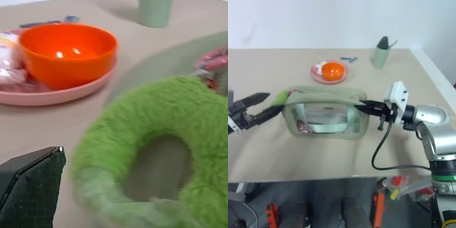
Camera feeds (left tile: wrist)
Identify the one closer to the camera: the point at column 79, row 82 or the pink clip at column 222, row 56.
The pink clip at column 222, row 56 is in front.
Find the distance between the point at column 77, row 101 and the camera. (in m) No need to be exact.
The point at column 77, row 101 sits about 0.43 meters away.
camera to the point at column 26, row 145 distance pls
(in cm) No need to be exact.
It's 36 centimeters away.
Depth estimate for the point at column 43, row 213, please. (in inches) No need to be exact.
3 inches from the camera.
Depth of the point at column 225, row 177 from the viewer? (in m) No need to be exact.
Depth: 0.10 meters.
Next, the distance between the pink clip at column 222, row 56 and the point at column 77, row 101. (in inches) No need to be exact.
Around 12 inches.
